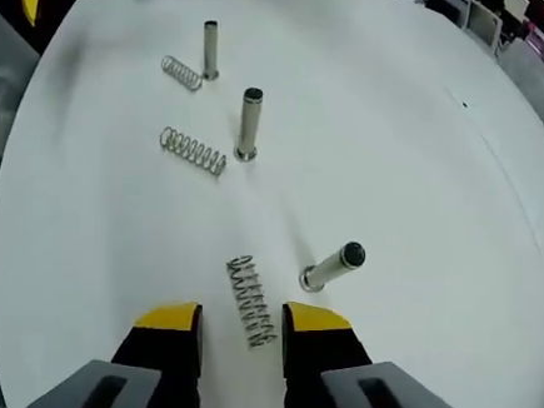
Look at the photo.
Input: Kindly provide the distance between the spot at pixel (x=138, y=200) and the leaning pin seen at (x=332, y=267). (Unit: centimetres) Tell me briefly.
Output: Around 12.6 centimeters.
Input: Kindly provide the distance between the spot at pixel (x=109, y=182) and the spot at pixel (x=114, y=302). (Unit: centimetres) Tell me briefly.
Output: Around 8.4 centimeters.
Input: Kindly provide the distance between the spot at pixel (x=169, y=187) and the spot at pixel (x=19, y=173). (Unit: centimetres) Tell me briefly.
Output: Around 14.3 centimeters.
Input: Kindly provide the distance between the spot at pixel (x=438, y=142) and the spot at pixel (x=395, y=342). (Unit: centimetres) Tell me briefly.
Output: Around 21.0 centimeters.
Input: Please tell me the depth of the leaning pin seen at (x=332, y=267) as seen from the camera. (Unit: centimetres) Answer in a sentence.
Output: It's 12.0 centimeters away.
